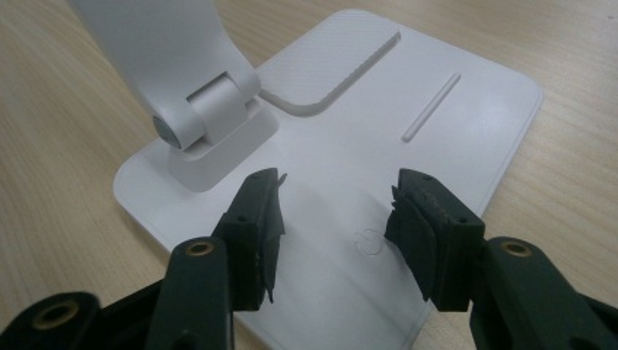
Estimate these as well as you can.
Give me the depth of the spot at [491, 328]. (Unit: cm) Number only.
6.0
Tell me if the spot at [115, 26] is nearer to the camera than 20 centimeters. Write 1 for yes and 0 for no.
1
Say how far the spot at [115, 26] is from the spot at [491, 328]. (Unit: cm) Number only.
11.7
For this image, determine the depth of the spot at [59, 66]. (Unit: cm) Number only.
20.0
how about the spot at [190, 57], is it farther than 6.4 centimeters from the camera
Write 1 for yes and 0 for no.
1
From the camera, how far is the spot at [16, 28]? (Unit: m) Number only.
0.229
